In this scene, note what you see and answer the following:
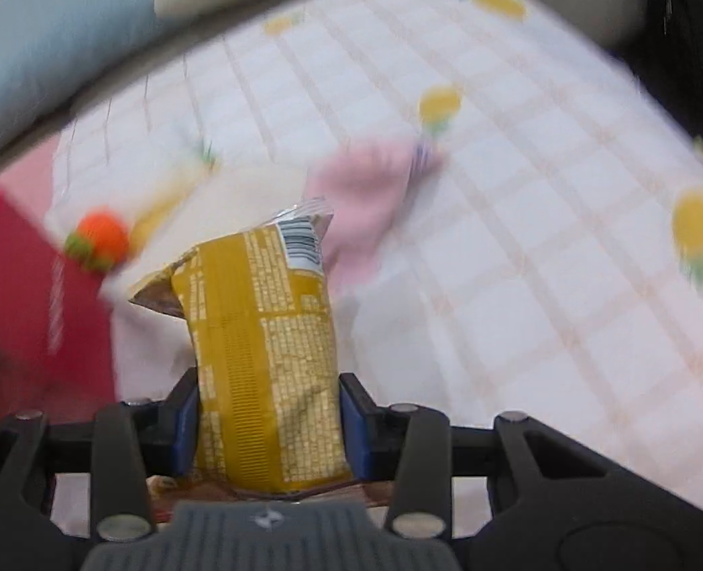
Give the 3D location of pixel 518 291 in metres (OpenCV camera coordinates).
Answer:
(0.088, 0.004, 0.254)

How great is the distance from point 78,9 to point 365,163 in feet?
1.597

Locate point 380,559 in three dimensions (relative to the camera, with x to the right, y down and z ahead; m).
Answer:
(0.004, 0.032, 0.053)

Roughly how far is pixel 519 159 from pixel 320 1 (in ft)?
1.029

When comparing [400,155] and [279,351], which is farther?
[400,155]

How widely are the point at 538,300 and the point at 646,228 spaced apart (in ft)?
0.266

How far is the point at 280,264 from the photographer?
0.496ft

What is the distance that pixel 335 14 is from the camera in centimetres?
44.8

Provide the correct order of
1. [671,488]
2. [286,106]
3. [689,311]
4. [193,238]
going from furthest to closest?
[286,106]
[193,238]
[689,311]
[671,488]

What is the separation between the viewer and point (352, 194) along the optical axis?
0.883 feet

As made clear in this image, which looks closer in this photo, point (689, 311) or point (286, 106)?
point (689, 311)

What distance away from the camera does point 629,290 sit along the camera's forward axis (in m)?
0.234

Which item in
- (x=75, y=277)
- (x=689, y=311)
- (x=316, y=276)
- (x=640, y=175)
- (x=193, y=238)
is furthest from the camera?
(x=193, y=238)

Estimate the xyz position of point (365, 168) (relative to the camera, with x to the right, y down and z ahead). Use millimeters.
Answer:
(8, -63, 266)

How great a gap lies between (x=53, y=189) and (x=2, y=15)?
0.413 meters

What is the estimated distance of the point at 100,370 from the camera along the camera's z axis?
10.91 inches

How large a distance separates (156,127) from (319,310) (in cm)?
36.4

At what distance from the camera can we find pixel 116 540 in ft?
0.167

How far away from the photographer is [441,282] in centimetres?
26.9

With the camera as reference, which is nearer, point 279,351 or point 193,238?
point 279,351

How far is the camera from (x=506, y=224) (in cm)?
27.5

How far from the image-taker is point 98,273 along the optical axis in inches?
12.78

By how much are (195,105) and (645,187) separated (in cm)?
37.8
